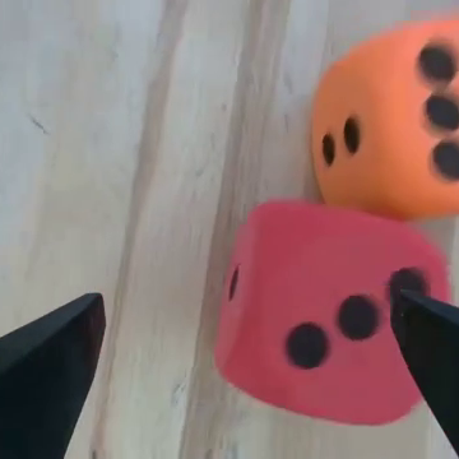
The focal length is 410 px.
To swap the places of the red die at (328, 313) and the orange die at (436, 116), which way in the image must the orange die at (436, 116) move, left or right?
left
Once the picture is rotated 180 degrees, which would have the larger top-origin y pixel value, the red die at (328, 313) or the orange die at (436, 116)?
the orange die
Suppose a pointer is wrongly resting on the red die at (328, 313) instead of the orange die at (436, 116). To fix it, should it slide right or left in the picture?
right
